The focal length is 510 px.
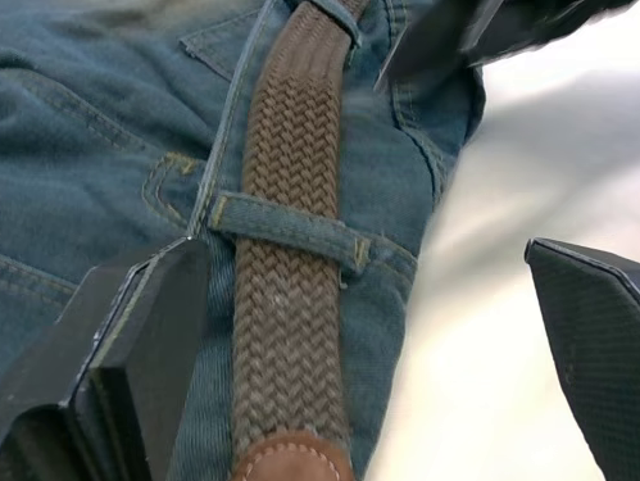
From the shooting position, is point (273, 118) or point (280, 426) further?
point (273, 118)

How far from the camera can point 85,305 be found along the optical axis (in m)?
0.067

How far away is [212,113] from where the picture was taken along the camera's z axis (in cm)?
21.0

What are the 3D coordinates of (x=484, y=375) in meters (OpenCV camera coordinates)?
(0.052, 0.042, 0.157)

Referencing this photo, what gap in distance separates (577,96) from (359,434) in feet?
0.677

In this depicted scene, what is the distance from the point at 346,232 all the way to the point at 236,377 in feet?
0.190

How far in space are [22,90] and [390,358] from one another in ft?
0.604

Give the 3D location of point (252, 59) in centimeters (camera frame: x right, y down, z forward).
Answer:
(-3.0, -8.0, 22.6)

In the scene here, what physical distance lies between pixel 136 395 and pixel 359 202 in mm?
129

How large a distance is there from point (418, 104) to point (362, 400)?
0.133m

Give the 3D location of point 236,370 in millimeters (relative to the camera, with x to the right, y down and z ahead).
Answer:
(-23, 35, 138)

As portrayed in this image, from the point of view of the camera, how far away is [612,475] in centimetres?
7.2

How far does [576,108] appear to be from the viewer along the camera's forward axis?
0.246 m

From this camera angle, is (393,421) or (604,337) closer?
(604,337)

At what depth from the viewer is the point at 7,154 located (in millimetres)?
193

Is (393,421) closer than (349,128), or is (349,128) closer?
(393,421)

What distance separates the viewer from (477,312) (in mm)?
172

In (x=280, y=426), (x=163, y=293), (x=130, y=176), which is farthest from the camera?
(x=130, y=176)

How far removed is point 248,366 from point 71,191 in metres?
0.095

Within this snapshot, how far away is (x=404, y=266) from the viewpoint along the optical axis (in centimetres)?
16.7

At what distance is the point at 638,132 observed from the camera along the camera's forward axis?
0.768 ft

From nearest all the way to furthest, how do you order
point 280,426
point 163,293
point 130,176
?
1. point 163,293
2. point 280,426
3. point 130,176

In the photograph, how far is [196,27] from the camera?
0.855 feet
